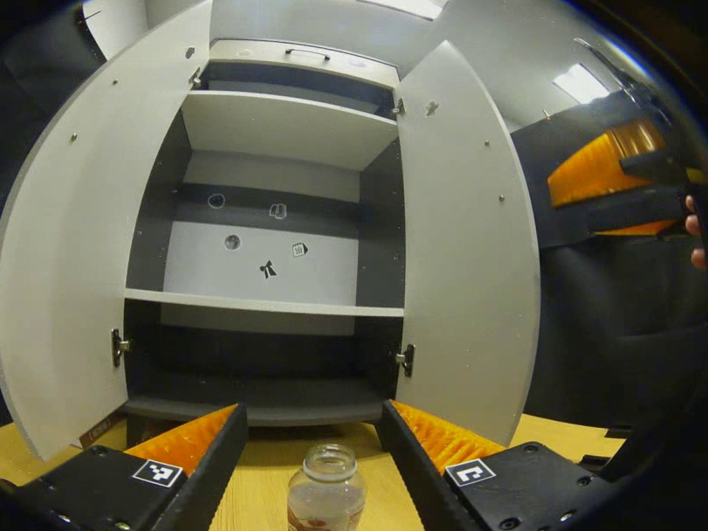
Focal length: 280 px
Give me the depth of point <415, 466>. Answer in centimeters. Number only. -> 8.3
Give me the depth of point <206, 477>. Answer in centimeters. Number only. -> 6.2
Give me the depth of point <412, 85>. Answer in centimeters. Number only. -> 48.8
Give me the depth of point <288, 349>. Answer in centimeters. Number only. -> 64.1
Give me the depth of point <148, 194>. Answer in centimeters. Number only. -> 37.7
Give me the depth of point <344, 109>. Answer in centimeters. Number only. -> 50.6
